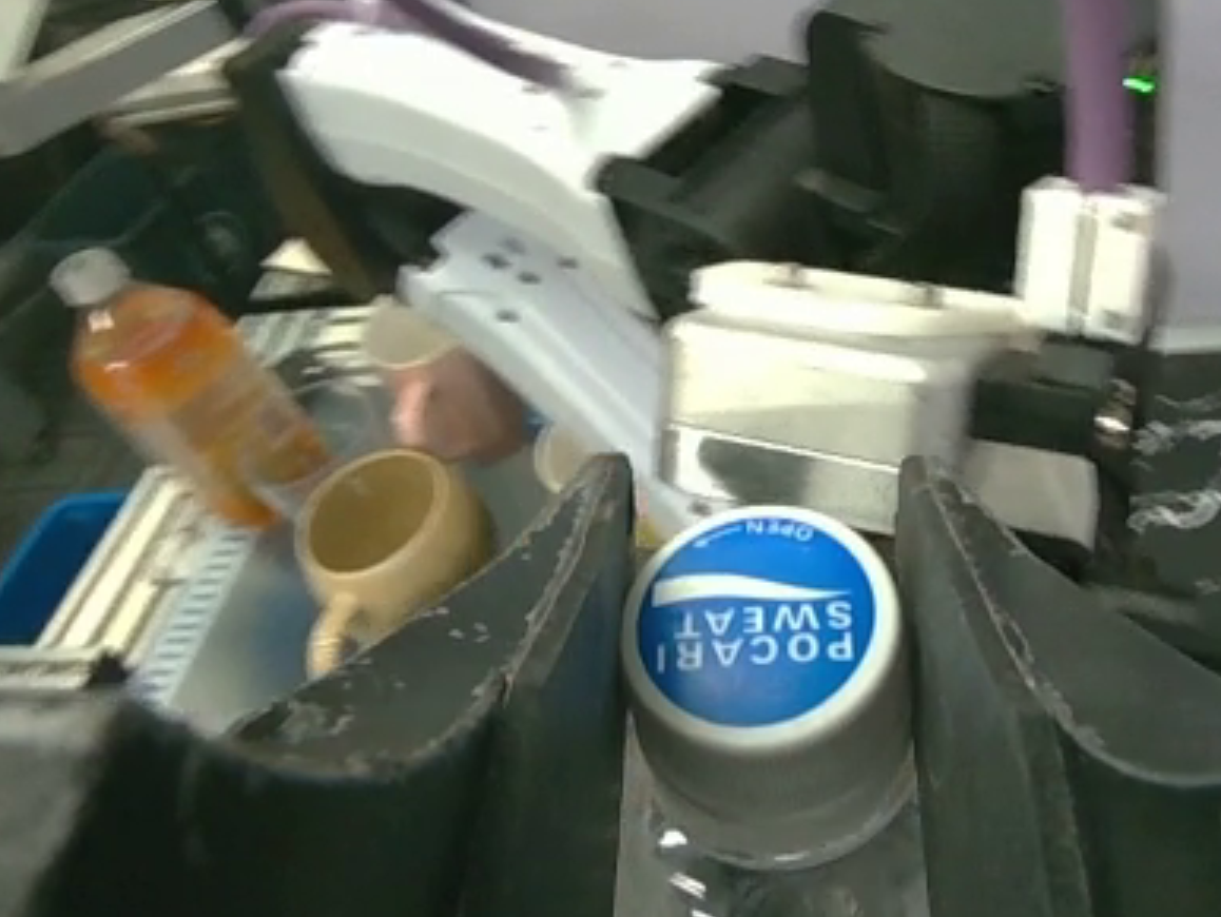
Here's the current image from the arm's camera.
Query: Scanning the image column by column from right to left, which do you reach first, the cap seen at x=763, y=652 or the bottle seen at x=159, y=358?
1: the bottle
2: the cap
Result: 2: the cap
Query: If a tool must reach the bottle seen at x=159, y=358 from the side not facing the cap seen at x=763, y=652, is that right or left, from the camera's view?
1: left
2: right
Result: 1: left
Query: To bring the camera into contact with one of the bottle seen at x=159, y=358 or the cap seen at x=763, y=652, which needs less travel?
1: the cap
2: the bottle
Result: 1: the cap
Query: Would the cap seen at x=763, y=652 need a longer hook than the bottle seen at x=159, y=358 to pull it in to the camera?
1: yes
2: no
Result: 2: no
